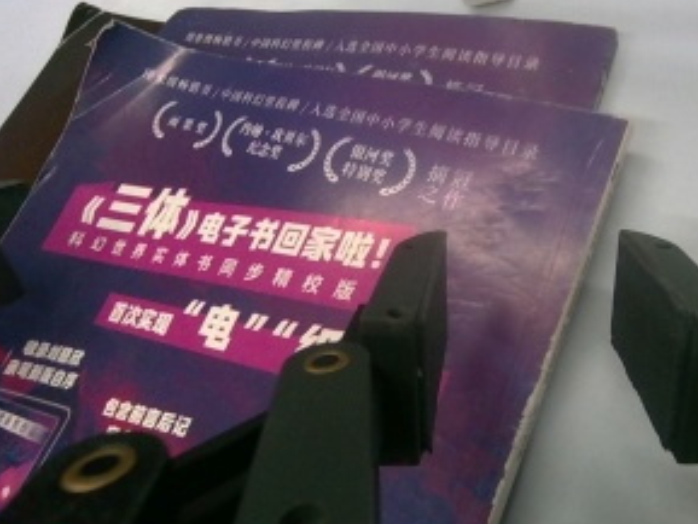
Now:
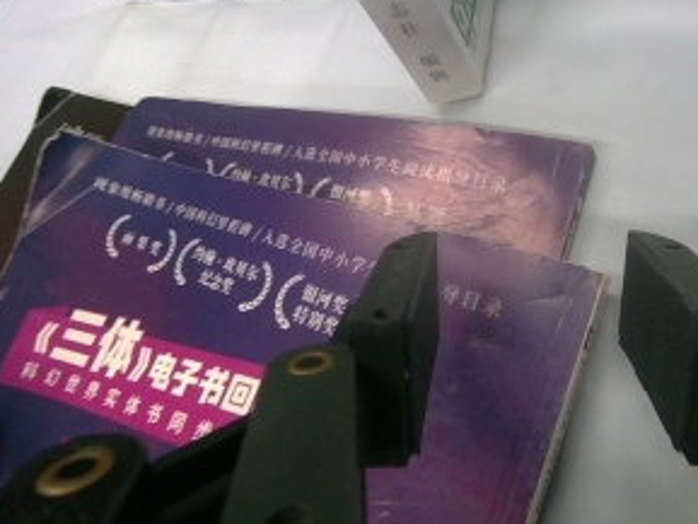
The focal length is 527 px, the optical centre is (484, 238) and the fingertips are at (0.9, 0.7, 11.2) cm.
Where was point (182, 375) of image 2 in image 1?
[231, 228]
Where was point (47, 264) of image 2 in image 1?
[95, 145]
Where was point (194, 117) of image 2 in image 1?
[233, 22]
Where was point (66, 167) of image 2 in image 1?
[116, 58]
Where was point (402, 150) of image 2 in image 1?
[441, 40]
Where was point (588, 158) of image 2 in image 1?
[611, 41]
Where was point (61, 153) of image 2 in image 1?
[113, 44]
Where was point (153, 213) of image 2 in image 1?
[199, 99]
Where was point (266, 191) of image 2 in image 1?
[312, 73]
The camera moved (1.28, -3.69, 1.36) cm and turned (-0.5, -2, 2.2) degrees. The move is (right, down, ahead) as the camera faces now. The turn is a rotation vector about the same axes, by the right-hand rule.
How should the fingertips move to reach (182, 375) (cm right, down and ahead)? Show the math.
In image 1: (231, 228)
Lens distortion: small
Without the rotation = (231, 228) rotated by (0.5, 2, -2.2) degrees = (253, 233)
Parallax in y = 233 - 375 = -142 px
Pixels from centre = 233 - 238 = -5 px
Depth = (focal length × move down - pixels from centre × move ahead) / parallax = (527 × (-3.69) - (-5) × 1.36) / (-142) = (-1944.63 - (-6.8)) / (-142) = -1937.83 / (-142) = 13.6 cm
Right of the camera = (x - centre x) × depth / focal length = (182 - 484) × 13.6 / 527 = -7.8 cm
Down from the camera = (y - centre y) × depth / focal length = (375 - 238) × 13.6 / 527 = 3.5 cm
Offset = (right, down, depth) - fingertips = (-7.8, 3.5, 13.6) - (0.9, 0.7, 11.2) = (-8.7, 2.8, 2.4) cm
Would closing now pinch that exact spot? no
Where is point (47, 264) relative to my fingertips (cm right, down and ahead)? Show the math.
In image 1: (95, 145)
Lens distortion: small
Without the rotation = (95, 145) rotated by (0.5, 2, -2.2) degrees = (119, 157)
Parallax in y = 157 - 264 = -107 px
Pixels from centre = 157 - 238 = -81 px
Depth = (focal length × move down - pixels from centre × move ahead) / parallax = (527 × (-3.69) - (-81) × 1.36) / (-107) = (-1944.63 - (-110.16)) / (-107) = -1834.47 / (-107) = 17.1 cm
Right of the camera ≈ -14.4 cm
Down from the camera ≈ 0.9 cm
Offset = (right, down, depth) - fingertips = (-14.4, 0.9, 17.1) - (0.9, 0.7, 11.2) = (-15.3, 0.2, 5.9) cm
Would closing now pinch that exact spot? no
